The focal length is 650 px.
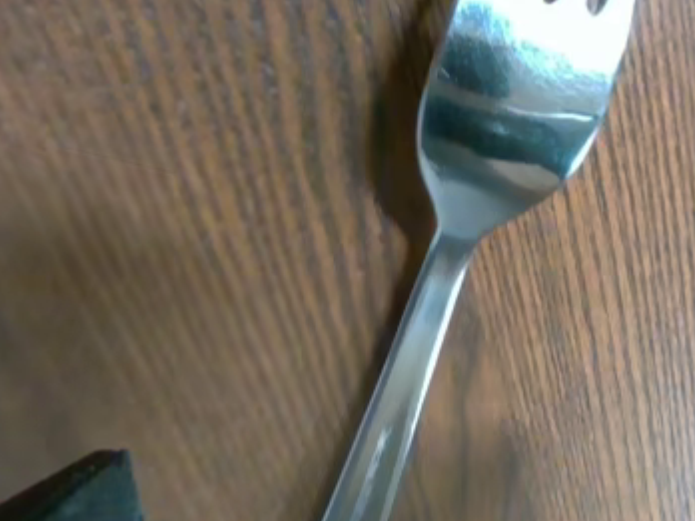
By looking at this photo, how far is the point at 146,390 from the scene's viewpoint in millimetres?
135

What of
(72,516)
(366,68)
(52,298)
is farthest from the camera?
(52,298)

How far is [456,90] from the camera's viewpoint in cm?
9.2

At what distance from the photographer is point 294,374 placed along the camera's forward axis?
5.18 inches

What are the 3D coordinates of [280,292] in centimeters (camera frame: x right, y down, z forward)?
(-1.2, 0.6, 12.4)

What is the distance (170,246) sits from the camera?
0.401 feet

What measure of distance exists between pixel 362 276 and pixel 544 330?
0.037 m

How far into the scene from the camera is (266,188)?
0.116m

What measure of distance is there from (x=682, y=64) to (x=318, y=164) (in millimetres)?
64

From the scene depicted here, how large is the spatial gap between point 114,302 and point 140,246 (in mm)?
13

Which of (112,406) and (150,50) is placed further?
(112,406)

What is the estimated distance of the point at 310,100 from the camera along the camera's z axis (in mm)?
110

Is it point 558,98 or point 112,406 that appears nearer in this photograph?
point 558,98

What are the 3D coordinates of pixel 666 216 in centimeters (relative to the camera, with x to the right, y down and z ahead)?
(5.9, -0.8, 11.3)

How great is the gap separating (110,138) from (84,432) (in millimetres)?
62

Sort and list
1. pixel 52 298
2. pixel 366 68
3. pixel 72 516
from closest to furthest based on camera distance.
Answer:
pixel 72 516 → pixel 366 68 → pixel 52 298

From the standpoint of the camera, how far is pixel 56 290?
0.127 meters

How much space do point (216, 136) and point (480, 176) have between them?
4.6 cm

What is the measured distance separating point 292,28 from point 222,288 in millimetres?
49

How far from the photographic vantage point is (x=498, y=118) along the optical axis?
0.302 feet

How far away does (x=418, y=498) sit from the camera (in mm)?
142

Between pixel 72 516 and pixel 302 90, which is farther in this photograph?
pixel 302 90

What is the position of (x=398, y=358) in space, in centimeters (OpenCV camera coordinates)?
(1.0, 1.8, 12.2)
